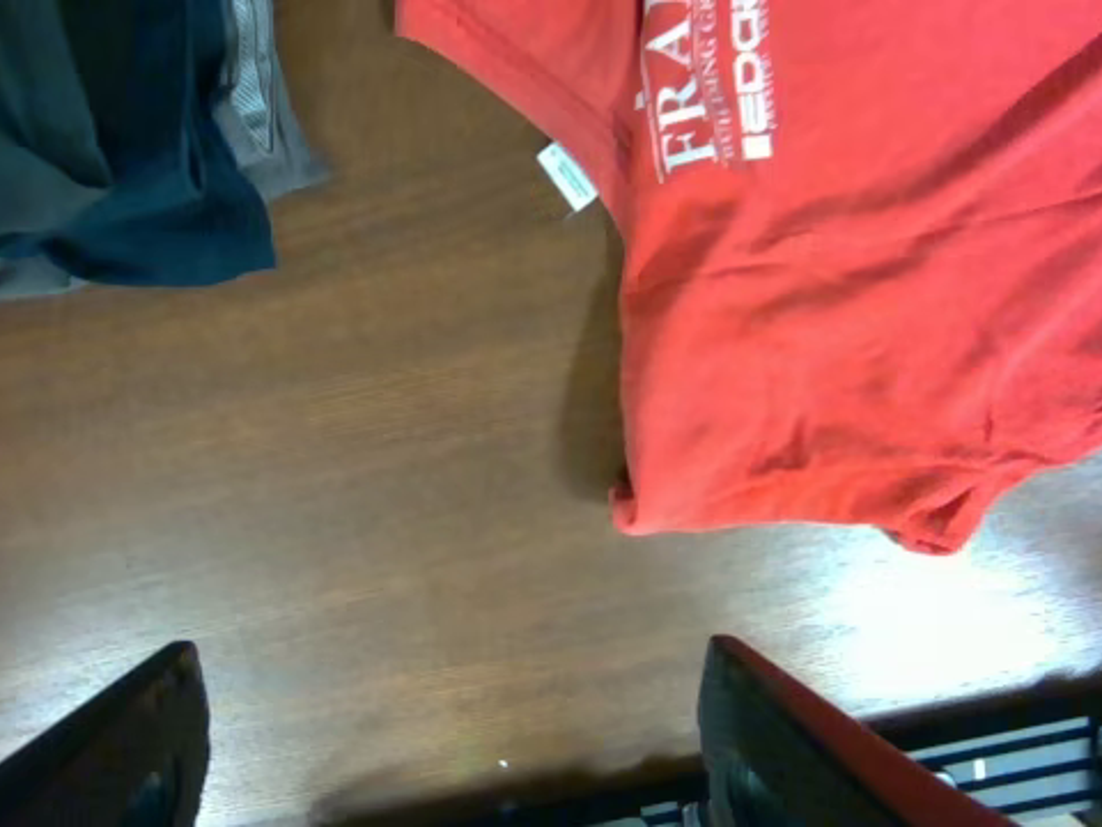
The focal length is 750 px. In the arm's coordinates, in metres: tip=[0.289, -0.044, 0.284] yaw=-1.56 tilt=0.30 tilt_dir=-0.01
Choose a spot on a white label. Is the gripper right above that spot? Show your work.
White label: pixel (565, 175)
Going straight down, the gripper lands at: (453, 391)
Offset right in the image ≈ 0.054 m
Offset up in the image ≈ 0.107 m
Image right, in the arm's axes = (cos(yaw), sin(yaw)) = (cos(-1.56), sin(-1.56)) = (0.011, -1.000)
Image up, in the arm's axes = (-sin(yaw), cos(yaw)) = (1.000, 0.011)
Move = offset right × image right + offset up × image up = 0.054 × (0.011, -1.000) + 0.107 × (1.000, 0.011) = (0.108, -0.053) m
Goal = tip + move = (0.289, -0.044) + (0.108, -0.053) = (0.397, -0.097) m
Distance to move = √(0.108² + (-0.053)²) = 0.120 m
Lined up (within 0.02 m)? 0.120 ≥ 0.02, so no
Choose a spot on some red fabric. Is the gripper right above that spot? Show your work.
Red fabric: pixel (908, 283)
Going straight down, the gripper lands at: (453, 391)
Offset right in the image ≈ 0.231 m
Offset up in the image ≈ 0.059 m
Image right, in the arm's axes = (cos(yaw), sin(yaw)) = (cos(-1.56), sin(-1.56)) = (0.011, -1.000)
Image up, in the arm's axes = (-sin(yaw), cos(yaw)) = (1.000, 0.011)
Move = offset right × image right + offset up × image up = 0.231 × (0.011, -1.000) + 0.059 × (1.000, 0.011) = (0.062, -0.230) m
Goal = tip + move = (0.289, -0.044) + (0.062, -0.230) = (0.351, -0.274) m
Distance to move = √(0.062² + (-0.230)²) = 0.238 m
Lined up (within 0.02 m)? 0.238 ≥ 0.02, so no
